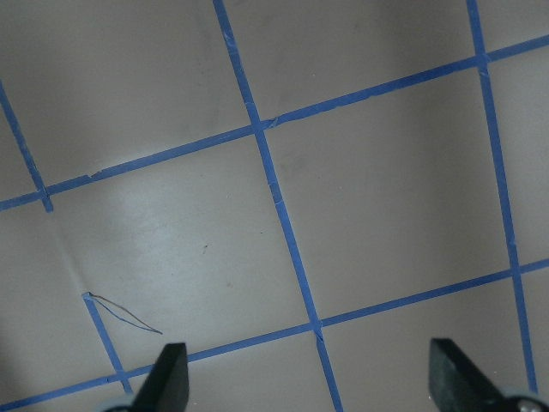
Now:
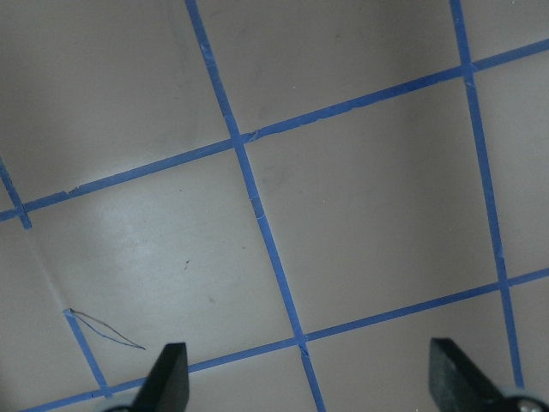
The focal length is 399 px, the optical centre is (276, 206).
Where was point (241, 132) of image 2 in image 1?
[261, 119]
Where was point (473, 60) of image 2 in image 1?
[487, 51]
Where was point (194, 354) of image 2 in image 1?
[209, 339]
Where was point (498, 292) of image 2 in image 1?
[510, 279]
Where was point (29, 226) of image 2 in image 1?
[51, 209]
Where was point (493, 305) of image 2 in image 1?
[505, 292]
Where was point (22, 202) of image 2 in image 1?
[45, 185]
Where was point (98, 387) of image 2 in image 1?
[113, 372]
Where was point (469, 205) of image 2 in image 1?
[482, 193]
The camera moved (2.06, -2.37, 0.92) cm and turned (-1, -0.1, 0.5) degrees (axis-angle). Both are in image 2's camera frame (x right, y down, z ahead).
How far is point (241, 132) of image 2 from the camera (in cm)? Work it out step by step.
Match in image 1: (261, 119)
Lens distortion: small
With the camera's turn undone = (261, 119) rotated by (1, 0.1, -0.5) degrees = (261, 112)
Shift in x = 261 - 241 = 20 px
Pixels from centre = 261 - 276 = -15 px
Depth = (focal length * move right - pixels from centre * move ahead) / shift = (399 * 2.06 - (-15) * 0.92) / 20 = (821.94 - (-13.8)) / 20 = 835.74 / 20 = 41.8 cm
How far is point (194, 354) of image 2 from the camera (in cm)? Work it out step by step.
Match in image 1: (209, 339)
Lens distortion: small
With the camera's turn undone = (209, 339) rotated by (1, 0.1, -0.5) degrees = (211, 332)
Shift in y = 332 - 354 = -22 px
Pixels from centre = 332 - 206 = 126 px
Depth = (focal length * move down - pixels from centre * move ahead) / shift = (399 * (-2.37) - 126 * 0.92) / (-22) = (-945.63 - 115.92) / (-22) = -1061.55 / (-22) = 48.3 cm
